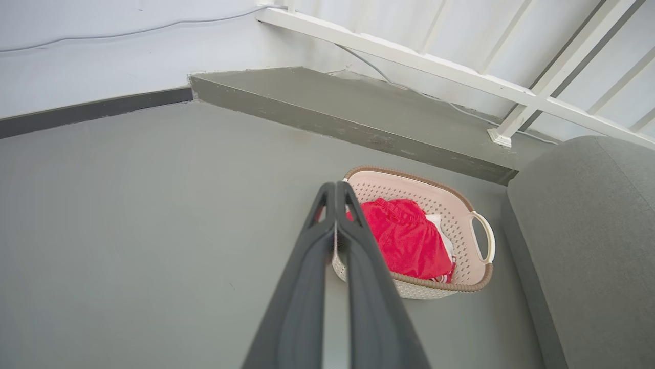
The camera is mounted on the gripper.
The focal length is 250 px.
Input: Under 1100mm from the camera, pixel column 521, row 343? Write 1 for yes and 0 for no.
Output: 1
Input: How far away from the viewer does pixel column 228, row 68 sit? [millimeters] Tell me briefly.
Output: Roughly 741mm.
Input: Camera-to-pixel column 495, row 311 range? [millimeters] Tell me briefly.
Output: Depth: 517mm.
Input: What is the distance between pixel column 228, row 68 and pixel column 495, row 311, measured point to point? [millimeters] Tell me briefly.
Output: Best guess: 923mm.
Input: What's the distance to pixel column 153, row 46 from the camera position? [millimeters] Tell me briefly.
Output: About 587mm from the camera.
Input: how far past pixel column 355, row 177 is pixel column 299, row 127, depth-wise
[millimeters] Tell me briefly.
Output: 251mm farther.
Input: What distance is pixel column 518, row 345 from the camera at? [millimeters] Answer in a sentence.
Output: The depth is 480mm.
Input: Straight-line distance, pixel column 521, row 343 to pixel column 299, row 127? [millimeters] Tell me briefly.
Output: approx 743mm
